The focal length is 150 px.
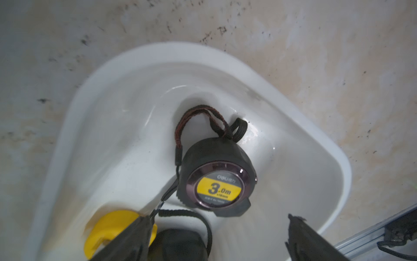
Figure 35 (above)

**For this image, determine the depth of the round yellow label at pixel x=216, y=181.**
10.3 centimeters

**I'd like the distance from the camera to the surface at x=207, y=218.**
17.1 centimeters

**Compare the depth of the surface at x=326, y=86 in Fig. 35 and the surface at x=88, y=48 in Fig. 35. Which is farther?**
the surface at x=326, y=86 in Fig. 35

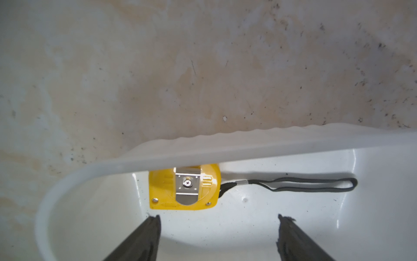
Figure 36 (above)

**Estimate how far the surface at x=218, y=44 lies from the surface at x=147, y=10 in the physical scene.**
5.1 centimeters

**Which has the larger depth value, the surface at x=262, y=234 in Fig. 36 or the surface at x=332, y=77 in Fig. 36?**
the surface at x=262, y=234 in Fig. 36

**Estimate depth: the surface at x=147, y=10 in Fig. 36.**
9.6 centimeters

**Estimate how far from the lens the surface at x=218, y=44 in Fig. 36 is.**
10.4 centimeters

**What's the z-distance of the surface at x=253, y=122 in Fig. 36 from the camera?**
12.3 centimeters

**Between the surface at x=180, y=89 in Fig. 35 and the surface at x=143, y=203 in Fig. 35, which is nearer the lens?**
the surface at x=180, y=89 in Fig. 35

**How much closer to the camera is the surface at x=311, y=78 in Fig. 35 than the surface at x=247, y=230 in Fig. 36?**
3.5 centimeters

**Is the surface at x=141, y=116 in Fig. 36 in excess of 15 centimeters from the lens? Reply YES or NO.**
NO

